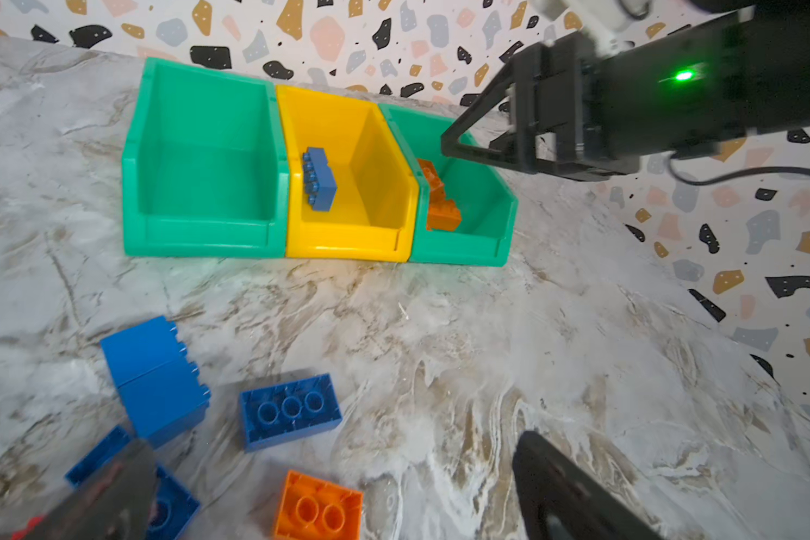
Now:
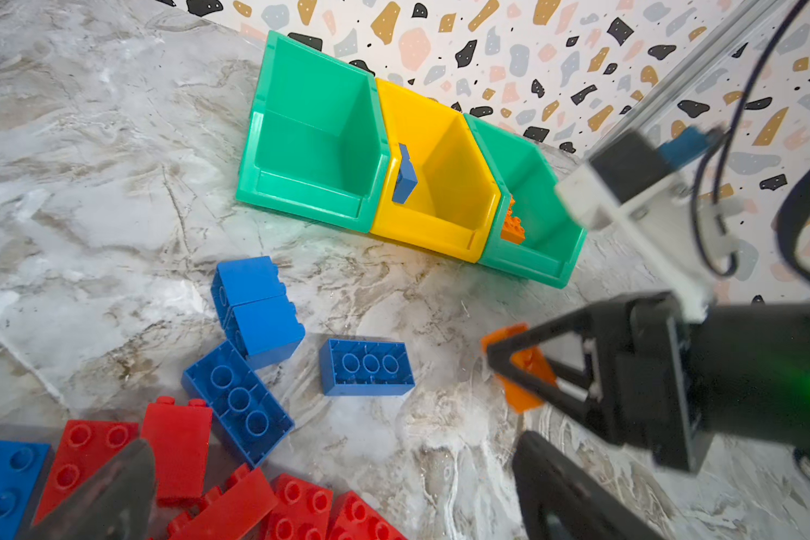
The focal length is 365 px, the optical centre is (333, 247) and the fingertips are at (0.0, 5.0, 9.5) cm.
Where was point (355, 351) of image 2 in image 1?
[272, 397]
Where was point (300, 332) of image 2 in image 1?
[203, 395]
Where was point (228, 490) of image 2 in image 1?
out of view
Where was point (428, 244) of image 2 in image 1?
[352, 254]
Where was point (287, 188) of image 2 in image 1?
[181, 231]
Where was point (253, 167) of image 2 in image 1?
[137, 217]
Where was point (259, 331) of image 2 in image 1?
[151, 408]
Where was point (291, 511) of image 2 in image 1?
out of view
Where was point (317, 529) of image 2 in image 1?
out of view
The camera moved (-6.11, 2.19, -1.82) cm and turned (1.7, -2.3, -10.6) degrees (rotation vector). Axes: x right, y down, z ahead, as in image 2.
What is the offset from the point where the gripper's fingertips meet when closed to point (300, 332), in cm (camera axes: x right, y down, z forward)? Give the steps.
Same point in image 1: (203, 395)
Lens distortion: small
Corrected for the turn = (203, 395) rotated by (-1.7, 2.3, 10.6) degrees = (192, 380)
Shift in x = 192 − 300 = -108 px
Pixels from centre = 192 − 333 = -141 px
Depth = (focal length × move right − pixels from centre × move ahead) / shift = (365 × (-6.11) − (-141) × (-1.82)) / (-108) = (-2230.15 − 256.62) / (-108) = -2486.77 / (-108) = 23.0 cm
Right of the camera ≈ -2.0 cm
Down from the camera ≈ 5.0 cm
Offset = (right, down, depth) − fingertips = (-2.0, 5.0, 23.0) − (0.0, 5.0, 9.5) = (-2.0, 0.0, 13.5) cm
Between the fingers? no
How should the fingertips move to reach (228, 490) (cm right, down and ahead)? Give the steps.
Same point in image 1: out of view, so can't triangulate
Depth by eye ≈ 17.2 cm
Right of the camera ≈ -4.9 cm
Down from the camera ≈ 10.7 cm
Offset = (right, down, depth) − fingertips = (-4.9, 10.7, 17.2) − (0.0, 5.0, 9.5) = (-4.9, 5.7, 7.7) cm
Between the fingers? no
